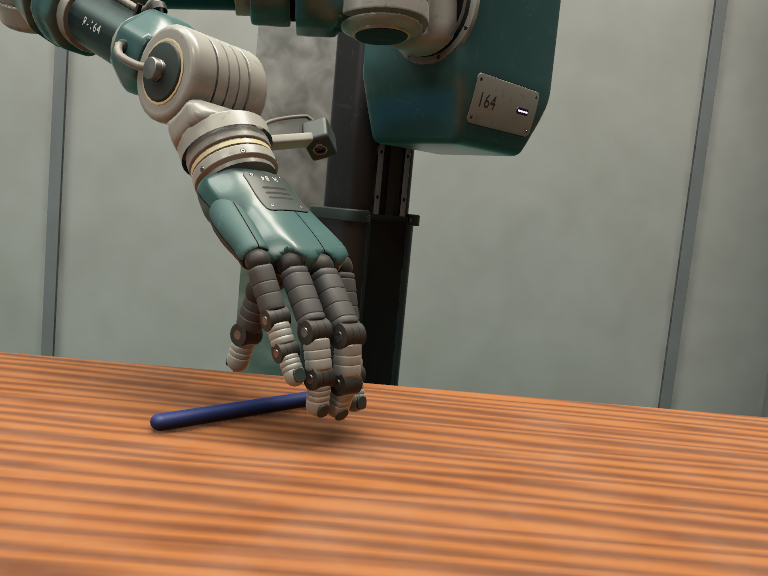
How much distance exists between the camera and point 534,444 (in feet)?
1.55

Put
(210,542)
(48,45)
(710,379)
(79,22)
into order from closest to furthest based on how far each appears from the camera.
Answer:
(210,542) < (79,22) < (48,45) < (710,379)

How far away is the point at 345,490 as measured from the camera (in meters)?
0.37

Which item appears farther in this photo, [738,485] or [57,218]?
[57,218]

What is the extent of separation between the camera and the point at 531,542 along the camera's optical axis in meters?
0.33

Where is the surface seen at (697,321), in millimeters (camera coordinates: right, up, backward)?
(1407, -150, -3246)

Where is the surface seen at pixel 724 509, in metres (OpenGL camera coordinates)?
(0.184, -0.120, -0.390)

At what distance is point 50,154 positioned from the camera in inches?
120.12

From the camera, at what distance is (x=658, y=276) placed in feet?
10.55

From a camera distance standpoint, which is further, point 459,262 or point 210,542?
point 459,262

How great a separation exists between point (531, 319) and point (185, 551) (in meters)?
3.02

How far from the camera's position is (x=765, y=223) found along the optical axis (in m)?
3.21

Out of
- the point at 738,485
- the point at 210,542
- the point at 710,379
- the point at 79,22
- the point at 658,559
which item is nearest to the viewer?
the point at 210,542

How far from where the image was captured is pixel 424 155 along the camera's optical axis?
122.99 inches

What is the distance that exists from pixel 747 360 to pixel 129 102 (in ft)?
9.67

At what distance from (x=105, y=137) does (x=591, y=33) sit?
2117mm

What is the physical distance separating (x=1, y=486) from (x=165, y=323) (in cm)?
294.0

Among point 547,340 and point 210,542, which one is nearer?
point 210,542

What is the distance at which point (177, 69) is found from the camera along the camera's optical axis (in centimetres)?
48.9

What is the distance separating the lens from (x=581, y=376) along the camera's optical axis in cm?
325.6

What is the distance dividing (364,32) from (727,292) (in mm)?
2945

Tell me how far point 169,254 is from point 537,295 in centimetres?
162.2

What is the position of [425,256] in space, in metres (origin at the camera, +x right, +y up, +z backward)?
(0.182, 0.138, -3.172)
